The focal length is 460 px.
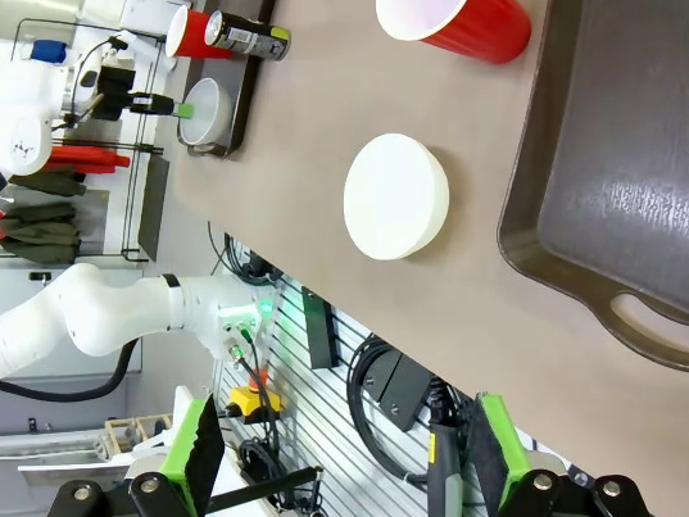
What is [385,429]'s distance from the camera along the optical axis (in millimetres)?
669

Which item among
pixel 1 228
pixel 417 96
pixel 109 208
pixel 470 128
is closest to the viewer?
pixel 470 128

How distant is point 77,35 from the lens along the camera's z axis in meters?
2.297

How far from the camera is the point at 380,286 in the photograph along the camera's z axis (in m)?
0.481

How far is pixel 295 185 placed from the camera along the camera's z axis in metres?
0.606

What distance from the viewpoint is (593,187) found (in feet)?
1.006

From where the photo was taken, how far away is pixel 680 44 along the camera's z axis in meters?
0.242

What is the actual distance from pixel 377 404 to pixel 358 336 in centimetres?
11.1

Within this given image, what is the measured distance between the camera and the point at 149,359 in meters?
3.436

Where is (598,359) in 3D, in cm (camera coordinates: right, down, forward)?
(18.7, 7.3, 30.3)

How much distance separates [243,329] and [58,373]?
2.962 metres

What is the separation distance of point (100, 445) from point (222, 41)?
3116 millimetres

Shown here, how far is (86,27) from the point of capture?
2306 millimetres

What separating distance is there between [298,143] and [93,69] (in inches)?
12.87

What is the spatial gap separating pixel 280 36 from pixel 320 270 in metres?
0.343

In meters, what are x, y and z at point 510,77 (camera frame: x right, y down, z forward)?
(0.142, -0.155, 0.362)

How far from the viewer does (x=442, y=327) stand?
41.8 cm

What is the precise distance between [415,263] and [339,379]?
37.1 centimetres

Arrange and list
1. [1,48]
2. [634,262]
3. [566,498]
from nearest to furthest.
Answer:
[566,498], [634,262], [1,48]

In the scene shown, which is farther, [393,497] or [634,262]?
[393,497]

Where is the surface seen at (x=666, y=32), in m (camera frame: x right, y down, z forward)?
(0.231, -0.164, 0.249)

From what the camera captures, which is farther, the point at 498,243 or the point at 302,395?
the point at 302,395

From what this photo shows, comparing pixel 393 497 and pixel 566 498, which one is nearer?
pixel 566 498
